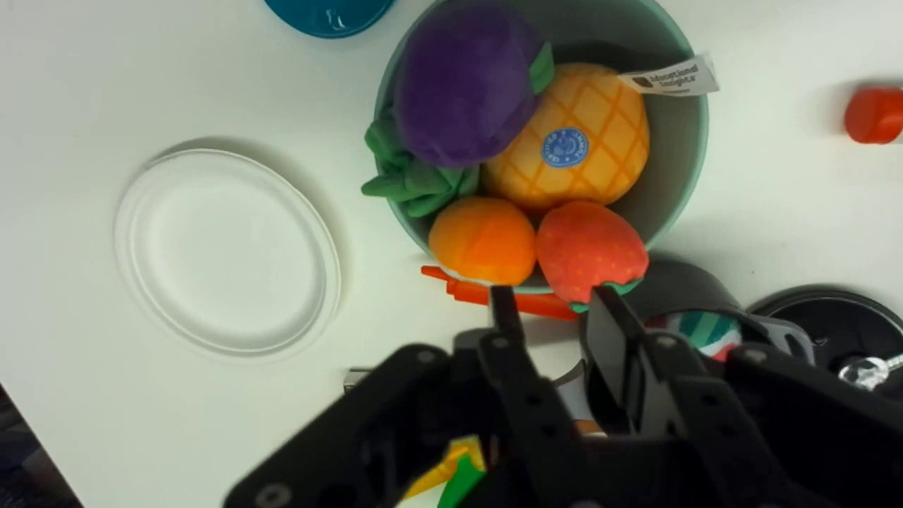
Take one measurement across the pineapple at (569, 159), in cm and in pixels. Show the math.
Physical span ~ 7.7 cm
Endpoints: (534, 208), (625, 85)
Apparent span = sqrt((625 - 534)**2 + (208 - 85)**2) = 153 px
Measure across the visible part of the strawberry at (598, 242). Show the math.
Physical span ~ 4.8 cm
Endpoints: (541, 269), (631, 227)
Apparent span = sqrt((631 - 541)**2 + (269 - 227)**2) = 99 px
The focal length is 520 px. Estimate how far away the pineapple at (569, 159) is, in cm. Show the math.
Depth = focal length * physical span / apparent span = 520 * 7.7 / 153 = 26.2 cm
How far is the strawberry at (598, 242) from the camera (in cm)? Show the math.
Depth = focal length * physical span / apparent span = 520 * 4.8 / 99 = 25.2 cm
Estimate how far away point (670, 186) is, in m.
0.276
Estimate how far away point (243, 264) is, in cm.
40.6
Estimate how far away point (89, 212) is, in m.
0.405
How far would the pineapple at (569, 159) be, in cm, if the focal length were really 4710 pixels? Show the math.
Depth = focal length * physical span / apparent span = 4710 * 7.7 / 153 = 237.0 cm
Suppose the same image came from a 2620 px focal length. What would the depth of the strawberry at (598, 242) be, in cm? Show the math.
Depth = focal length * physical span / apparent span = 2620 * 4.8 / 99 = 127.0 cm
